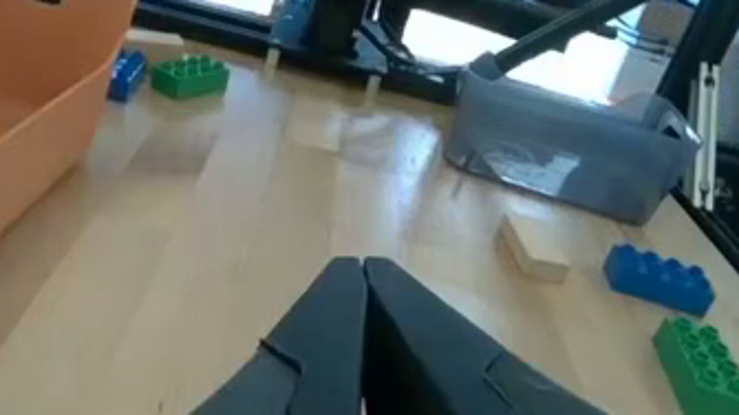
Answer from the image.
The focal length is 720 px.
Q: Give the two-axis move, ignoring depth, that centers the gripper on the green block located at (709,382). (Unit: inches)
A: right: 8.3; down: 7.2
Q: How much further along its pointing direction must the tool tip go to reach the level of the green block located at (709,382), in inches? Digits only.
A: 8.7
